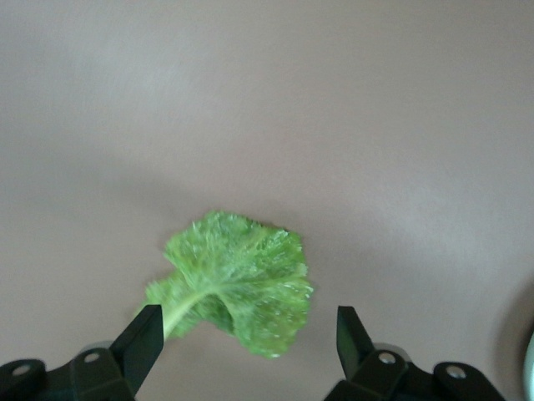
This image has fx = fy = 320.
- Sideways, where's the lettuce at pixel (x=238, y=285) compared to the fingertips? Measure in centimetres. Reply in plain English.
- Seen from the wrist camera, the lettuce at pixel (x=238, y=285) is offset from the fingertips by 1.6 cm left.
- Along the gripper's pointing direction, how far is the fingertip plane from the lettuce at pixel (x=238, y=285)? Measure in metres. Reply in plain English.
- Looking down the gripper's axis, the fingertips are behind the lettuce at pixel (x=238, y=285) by 0.106 m.
